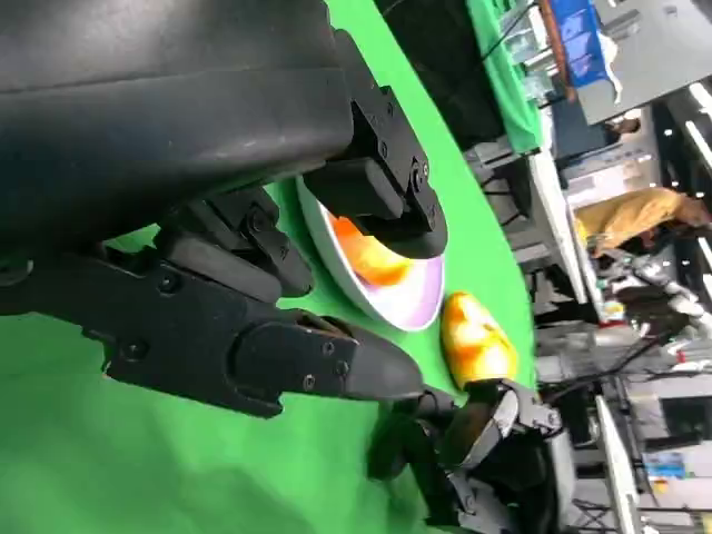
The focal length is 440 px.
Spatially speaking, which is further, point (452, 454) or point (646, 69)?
point (646, 69)

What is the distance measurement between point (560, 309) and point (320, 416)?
12.468ft

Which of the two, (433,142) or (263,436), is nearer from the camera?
(263,436)

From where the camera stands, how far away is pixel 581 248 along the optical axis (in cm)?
247.0

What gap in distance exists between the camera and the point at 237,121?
6.7cm

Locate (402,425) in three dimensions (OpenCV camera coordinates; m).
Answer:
(0.024, 0.095, 0.266)

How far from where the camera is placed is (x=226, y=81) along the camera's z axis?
6.6 centimetres

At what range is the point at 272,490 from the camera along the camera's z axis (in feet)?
0.640

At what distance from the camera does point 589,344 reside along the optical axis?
2565 mm

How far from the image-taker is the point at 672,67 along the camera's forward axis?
1175 millimetres

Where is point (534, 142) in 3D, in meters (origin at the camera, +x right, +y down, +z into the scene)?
(0.399, -0.292, 1.009)

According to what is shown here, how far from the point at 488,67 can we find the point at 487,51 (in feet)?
0.106

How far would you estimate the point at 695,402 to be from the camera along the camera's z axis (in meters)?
2.710

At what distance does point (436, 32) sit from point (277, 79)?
36.18 inches

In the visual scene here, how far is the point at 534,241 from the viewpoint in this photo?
134.9 centimetres

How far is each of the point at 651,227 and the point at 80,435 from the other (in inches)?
129.85

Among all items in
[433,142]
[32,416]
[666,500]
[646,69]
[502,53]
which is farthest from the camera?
[666,500]

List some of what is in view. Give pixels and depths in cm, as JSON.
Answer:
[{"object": "person", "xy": [639, 210], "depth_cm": 274.5}]
